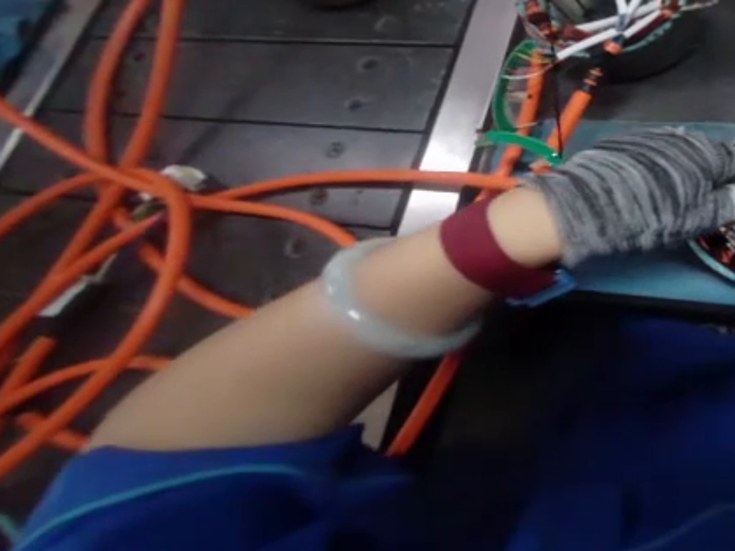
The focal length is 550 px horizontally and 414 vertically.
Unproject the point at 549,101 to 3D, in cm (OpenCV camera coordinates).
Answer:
(10.5, -15.9, 38.9)

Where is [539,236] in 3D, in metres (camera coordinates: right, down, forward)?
(0.053, -0.014, 0.210)

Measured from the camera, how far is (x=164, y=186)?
0.562 m

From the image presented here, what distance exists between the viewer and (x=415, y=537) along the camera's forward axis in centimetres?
35.1

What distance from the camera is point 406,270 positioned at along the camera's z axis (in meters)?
0.262

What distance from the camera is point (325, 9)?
55.0cm

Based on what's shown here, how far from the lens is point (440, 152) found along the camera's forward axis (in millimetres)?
451

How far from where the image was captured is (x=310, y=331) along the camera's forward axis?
0.280 meters

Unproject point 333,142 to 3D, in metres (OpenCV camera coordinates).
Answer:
(-0.038, -0.143, 0.533)

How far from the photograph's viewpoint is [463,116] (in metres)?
0.443

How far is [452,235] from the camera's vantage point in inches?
8.90

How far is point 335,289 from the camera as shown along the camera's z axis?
0.269 meters
